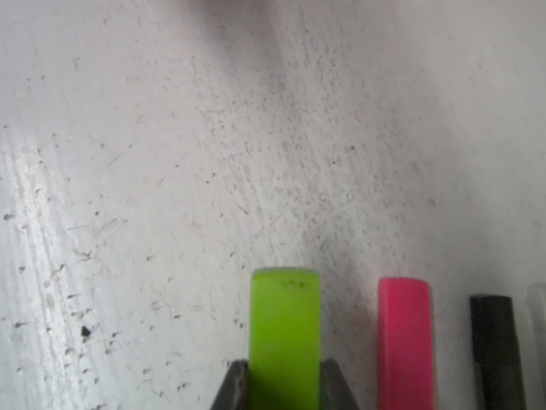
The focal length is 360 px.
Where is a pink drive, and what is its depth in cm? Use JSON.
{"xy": [403, 339], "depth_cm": 13.4}
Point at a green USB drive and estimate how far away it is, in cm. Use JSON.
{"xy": [284, 361], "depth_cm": 9.0}
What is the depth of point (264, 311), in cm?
9.1
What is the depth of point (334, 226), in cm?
14.8
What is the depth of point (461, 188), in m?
0.160
